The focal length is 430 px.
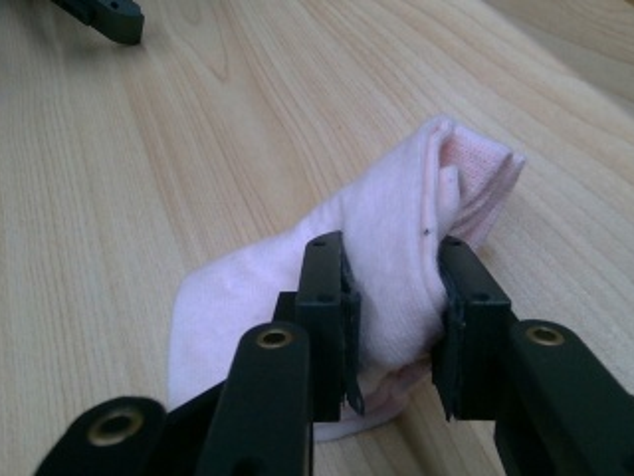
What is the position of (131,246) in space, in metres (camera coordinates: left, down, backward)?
(0.066, 0.003, -0.158)

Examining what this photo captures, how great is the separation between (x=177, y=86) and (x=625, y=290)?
0.19 meters

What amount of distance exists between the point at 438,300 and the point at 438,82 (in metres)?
0.12

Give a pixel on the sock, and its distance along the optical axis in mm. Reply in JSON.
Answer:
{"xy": [393, 246], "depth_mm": 81}

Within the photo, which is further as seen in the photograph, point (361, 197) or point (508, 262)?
point (508, 262)

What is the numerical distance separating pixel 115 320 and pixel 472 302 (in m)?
0.12

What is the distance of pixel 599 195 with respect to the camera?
5.00 inches

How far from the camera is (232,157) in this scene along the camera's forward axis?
6.62 inches

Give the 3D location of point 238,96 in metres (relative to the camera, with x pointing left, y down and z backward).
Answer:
(0.033, -0.060, -0.184)

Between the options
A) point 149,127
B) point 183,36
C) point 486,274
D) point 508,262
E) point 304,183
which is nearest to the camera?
point 486,274

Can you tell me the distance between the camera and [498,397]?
7.1 centimetres

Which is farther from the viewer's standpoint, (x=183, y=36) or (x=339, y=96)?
(x=183, y=36)

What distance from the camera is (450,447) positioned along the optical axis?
105mm

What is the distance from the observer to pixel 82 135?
0.637 feet

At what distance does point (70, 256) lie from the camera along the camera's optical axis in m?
0.16

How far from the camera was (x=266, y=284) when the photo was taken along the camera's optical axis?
11.4 cm

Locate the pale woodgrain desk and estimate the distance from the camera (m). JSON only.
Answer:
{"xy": [125, 169], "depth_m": 0.178}

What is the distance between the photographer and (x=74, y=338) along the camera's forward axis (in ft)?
0.48

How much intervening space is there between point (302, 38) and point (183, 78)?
57 mm
